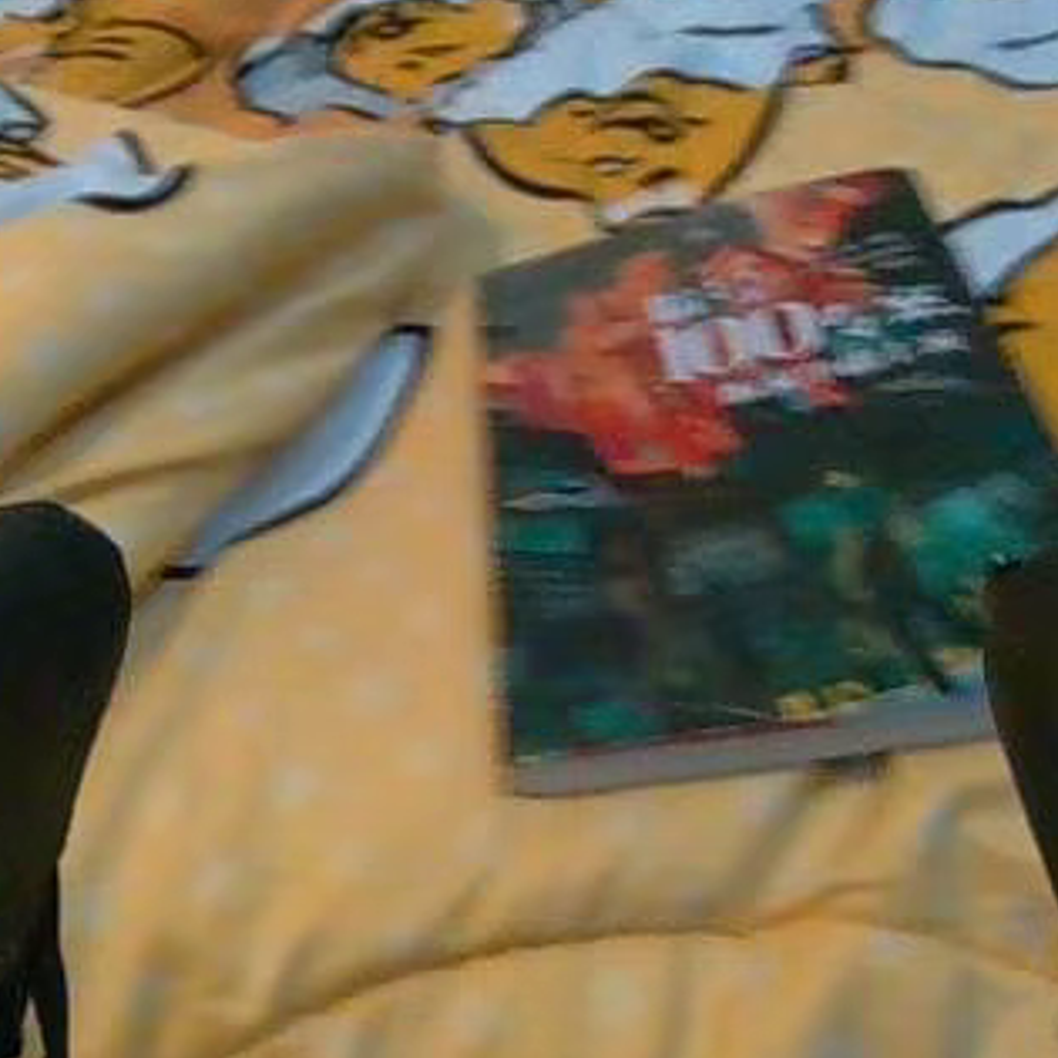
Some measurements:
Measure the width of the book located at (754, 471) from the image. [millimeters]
About 140 millimeters.

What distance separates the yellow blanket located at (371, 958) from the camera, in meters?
That's 0.296 meters.

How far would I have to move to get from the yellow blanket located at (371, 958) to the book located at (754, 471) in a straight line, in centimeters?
It comes to 15.4 centimeters.

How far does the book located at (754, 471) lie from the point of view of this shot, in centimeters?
About 35.3 centimeters from the camera.

